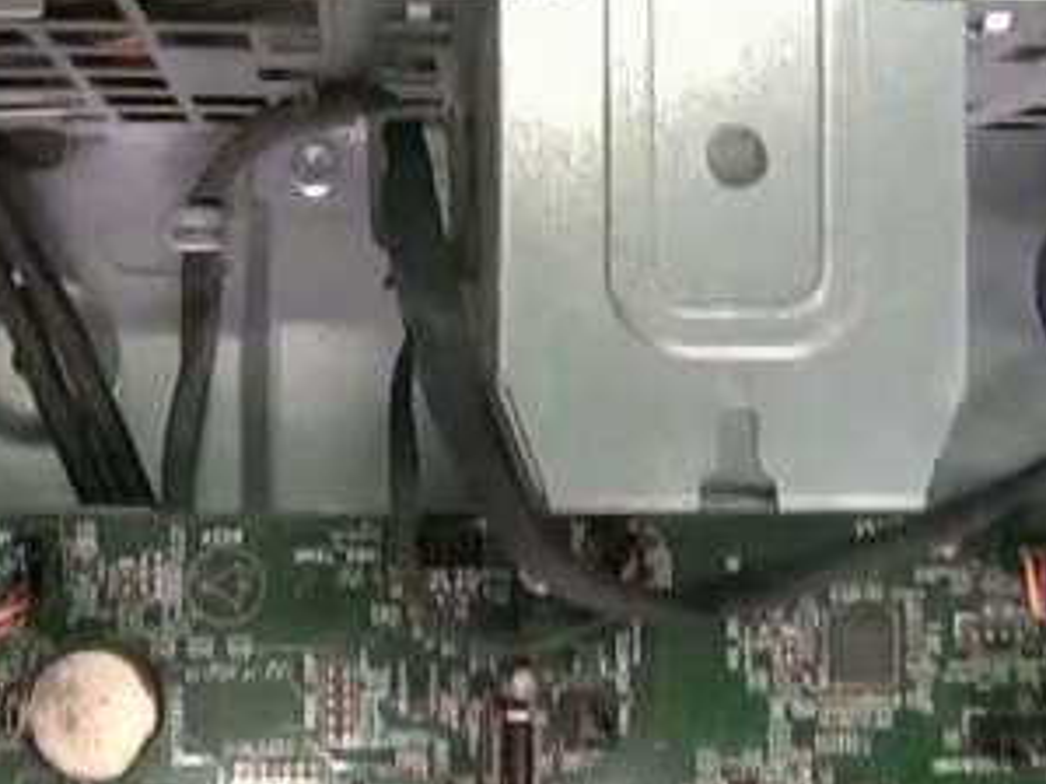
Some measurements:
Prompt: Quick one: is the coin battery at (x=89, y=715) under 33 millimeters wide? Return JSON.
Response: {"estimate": true}

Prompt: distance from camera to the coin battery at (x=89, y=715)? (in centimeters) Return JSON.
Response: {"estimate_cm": 21.6}

